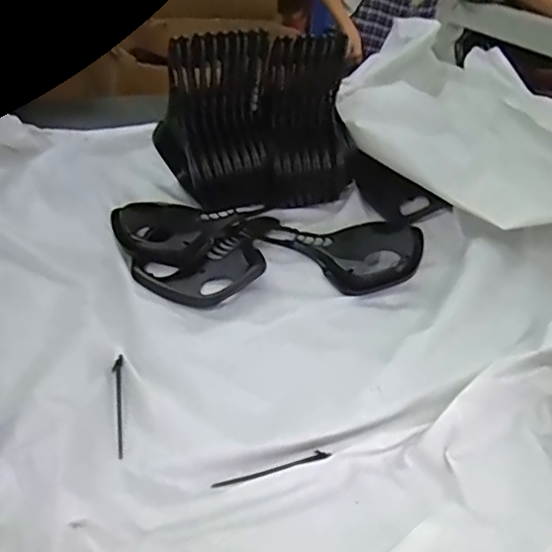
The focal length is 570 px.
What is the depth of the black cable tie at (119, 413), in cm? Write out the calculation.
Edge pixels: (119, 354), (118, 459)
Physical span: about 9.9 cm
Apparent span = sqrt((119 - 118)^2 + (459 - 354)^2) = 105 px
Depth = focal length * physical span / apparent span = 570 * 9.9 / 105 = 53.7 cm
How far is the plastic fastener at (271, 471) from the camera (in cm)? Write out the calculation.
Edge pixels: (211, 487), (331, 453)
Physical span: about 11.3 cm
Apparent span = sqrt((331 - 211)^2 + (487 - 453)^2) = 125 px
Depth = focal length * physical span / apparent span = 570 * 11.3 / 125 = 51.5 cm
